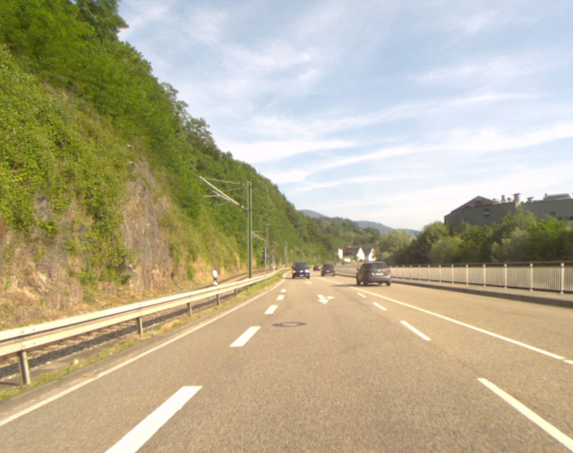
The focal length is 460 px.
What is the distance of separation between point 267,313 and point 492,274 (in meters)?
12.3

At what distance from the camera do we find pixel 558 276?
16.1 m

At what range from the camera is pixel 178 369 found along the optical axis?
25.0 ft

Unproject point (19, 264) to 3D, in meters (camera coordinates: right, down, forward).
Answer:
(-9.63, 1.47, 17.60)

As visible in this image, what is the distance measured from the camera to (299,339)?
10.1 metres

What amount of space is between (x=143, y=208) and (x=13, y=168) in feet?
43.5

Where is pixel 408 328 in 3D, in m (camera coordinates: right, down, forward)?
(3.10, 2.57, 11.16)

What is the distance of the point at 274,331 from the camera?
1136 cm

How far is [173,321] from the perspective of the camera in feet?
49.4

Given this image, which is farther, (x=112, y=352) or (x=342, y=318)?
(x=342, y=318)

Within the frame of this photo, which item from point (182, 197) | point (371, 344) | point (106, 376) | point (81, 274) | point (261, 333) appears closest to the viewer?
point (106, 376)

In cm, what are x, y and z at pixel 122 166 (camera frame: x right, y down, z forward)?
(-1018, -365, 3047)

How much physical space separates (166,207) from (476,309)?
28.4m

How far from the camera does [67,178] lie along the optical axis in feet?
73.1

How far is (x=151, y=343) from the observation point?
9910 mm

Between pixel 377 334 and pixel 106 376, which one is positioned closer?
pixel 106 376

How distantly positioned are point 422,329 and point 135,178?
26345 mm

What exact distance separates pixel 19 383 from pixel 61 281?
14.3 meters

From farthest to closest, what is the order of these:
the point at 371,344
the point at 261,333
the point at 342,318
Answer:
the point at 342,318, the point at 261,333, the point at 371,344

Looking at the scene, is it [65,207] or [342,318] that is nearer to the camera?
[342,318]

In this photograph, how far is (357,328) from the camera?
452 inches

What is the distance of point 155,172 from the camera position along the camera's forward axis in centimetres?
4206

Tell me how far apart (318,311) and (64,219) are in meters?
12.3
